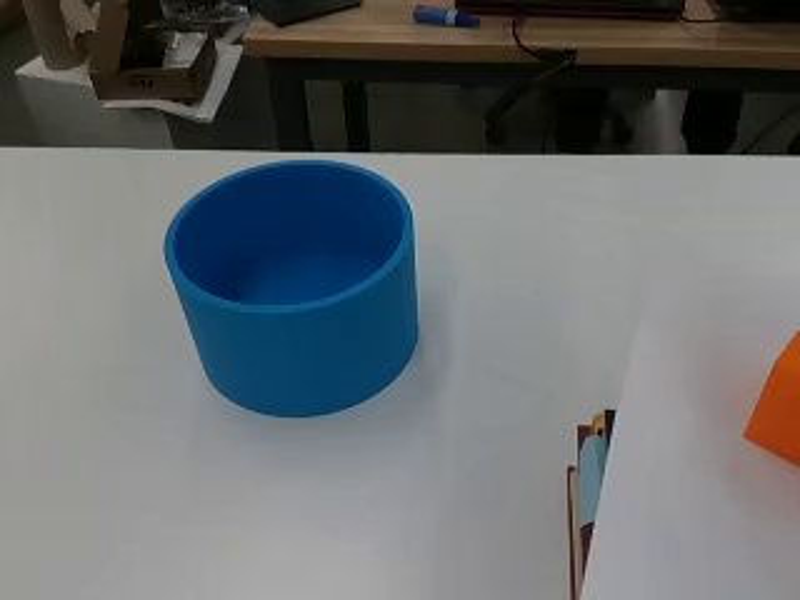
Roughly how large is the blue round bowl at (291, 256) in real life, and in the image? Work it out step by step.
Real size ≈ 18.8 cm
Opposite edges: (284, 163), (298, 415)
Apparent size = sqrt((298 - 284)^2 + (415 - 163)^2) = 252 px
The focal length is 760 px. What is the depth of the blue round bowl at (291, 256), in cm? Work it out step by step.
Distance = focal length * real size / apparent size = 760 * 18.8 / 252 = 56.7 cm
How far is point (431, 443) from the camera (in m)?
0.50
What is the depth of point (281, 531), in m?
0.46
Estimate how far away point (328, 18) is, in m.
1.25
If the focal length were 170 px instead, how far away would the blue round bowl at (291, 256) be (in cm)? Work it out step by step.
Distance = focal length * real size / apparent size = 170 * 18.8 / 252 = 12.7 cm
